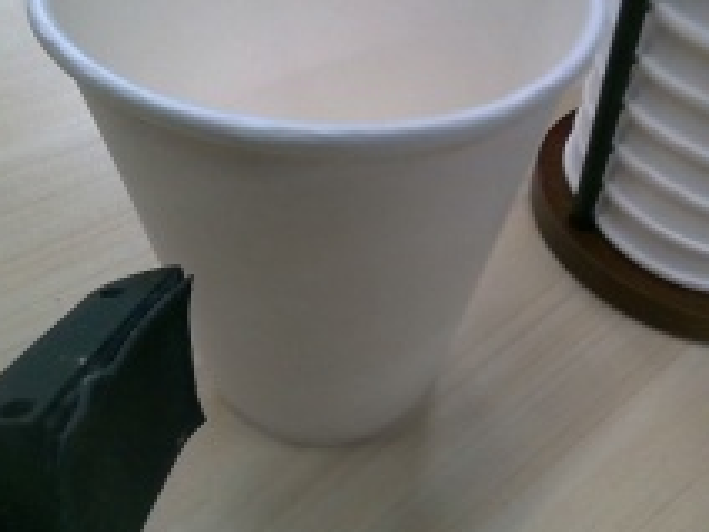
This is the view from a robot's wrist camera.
> Which has the larger depth value, the spot at pixel (165,312) or the spot at pixel (302,245)? Reply in plain English.
Of the pair the spot at pixel (165,312) and the spot at pixel (302,245), the one farther out is the spot at pixel (302,245).
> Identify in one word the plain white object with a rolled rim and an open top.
Cup
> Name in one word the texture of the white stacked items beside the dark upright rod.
Ridged
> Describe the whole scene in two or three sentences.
A plain white paper cup stands on a pale wood-grain surface, with a dark gripper finger beside it at the lower left. At the right edge, a white ridged stack sits on a round brown base next to a dark upright rod.
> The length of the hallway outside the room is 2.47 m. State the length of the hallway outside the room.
The hallway outside the room is 2.47 m long.
> Give the depth of the cup near (312,142) relative to the camera. Reply in plain English.
As far as I can tell, the cup near (312,142) is 9.1 centimeters from the camera.
